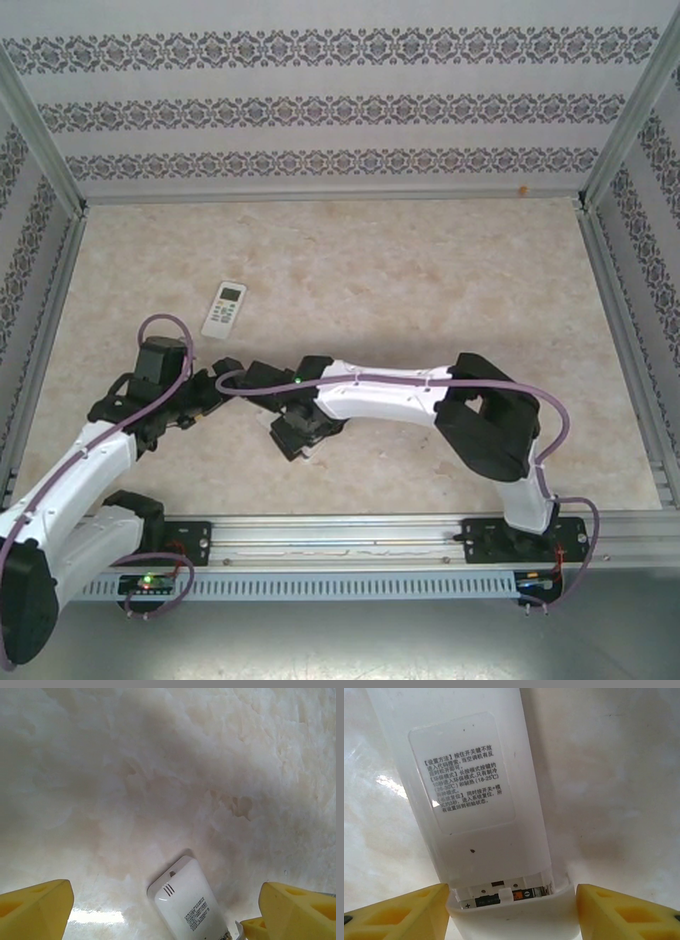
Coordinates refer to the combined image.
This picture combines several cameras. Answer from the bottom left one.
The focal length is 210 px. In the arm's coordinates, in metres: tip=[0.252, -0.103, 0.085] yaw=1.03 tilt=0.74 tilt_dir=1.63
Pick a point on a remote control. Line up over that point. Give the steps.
Remote control: at (189, 903)
Where the gripper would land: (106, 856)
Offset right in the picture ≈ 0.067 m
Offset up in the picture ≈ -0.048 m
Picture right, in the arm's axes = (cos(yaw), sin(yaw)) = (cos(1.03), sin(1.03)) = (0.515, 0.857)
Picture up, in the arm's axes = (-sin(yaw), cos(yaw)) = (-0.857, 0.515)
Move = offset right · picture right + offset up · picture up = 0.067 · (0.515, 0.857) + (-0.048) · (-0.857, 0.515) = (0.076, 0.033) m
New position = tip + move = (0.252, -0.103) + (0.076, 0.033) = (0.328, -0.070) m
Distance to move = √(0.076² + 0.033²) = 0.083 m
Lined up before moving (within 0.02 m)? 0.083 ≥ 0.02, so no
